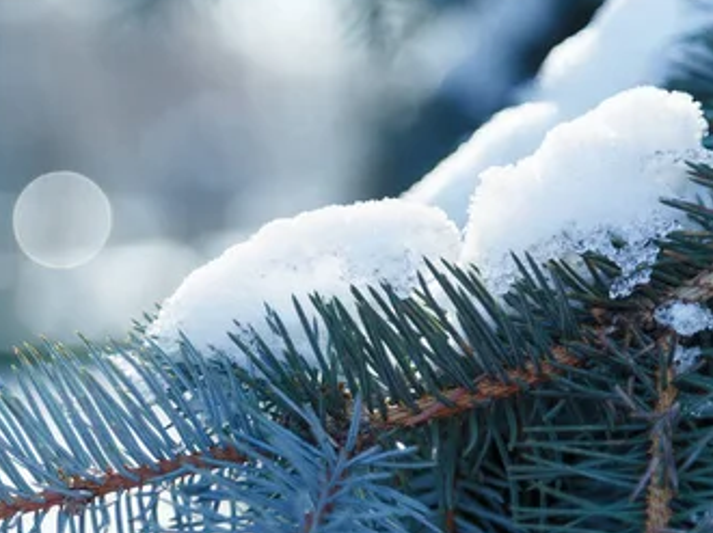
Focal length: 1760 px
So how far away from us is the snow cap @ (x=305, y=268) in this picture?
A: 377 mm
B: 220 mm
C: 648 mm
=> A: 377 mm
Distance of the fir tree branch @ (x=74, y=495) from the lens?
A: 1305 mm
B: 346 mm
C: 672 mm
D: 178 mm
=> B: 346 mm
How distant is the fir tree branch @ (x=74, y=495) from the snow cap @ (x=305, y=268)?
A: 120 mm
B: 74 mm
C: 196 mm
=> B: 74 mm
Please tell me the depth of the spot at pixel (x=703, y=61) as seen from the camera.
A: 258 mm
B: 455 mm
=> B: 455 mm
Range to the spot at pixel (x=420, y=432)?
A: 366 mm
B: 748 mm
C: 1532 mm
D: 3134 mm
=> A: 366 mm
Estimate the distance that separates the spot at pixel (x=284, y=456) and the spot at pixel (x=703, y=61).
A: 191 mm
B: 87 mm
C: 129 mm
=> A: 191 mm
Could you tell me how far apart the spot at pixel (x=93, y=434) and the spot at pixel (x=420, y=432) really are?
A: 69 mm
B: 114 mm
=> A: 69 mm
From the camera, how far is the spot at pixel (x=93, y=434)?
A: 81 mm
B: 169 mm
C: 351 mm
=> C: 351 mm
